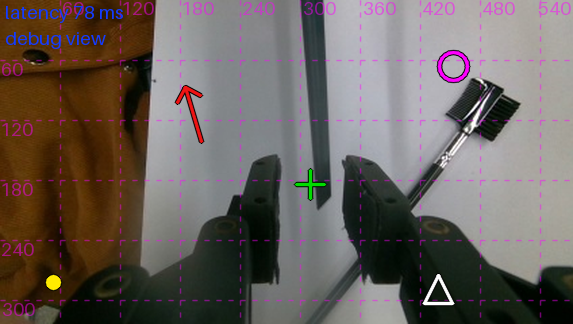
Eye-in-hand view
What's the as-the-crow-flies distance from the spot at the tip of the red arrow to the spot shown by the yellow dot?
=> 8.1in
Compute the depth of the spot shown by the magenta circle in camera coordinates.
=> 5.9in
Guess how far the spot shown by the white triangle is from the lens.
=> 2.1in
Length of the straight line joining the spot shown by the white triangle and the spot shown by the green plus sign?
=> 4.2in
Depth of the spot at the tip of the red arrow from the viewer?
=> 6.7in
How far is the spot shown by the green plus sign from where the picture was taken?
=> 6.3in
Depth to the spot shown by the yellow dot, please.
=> 9.4in
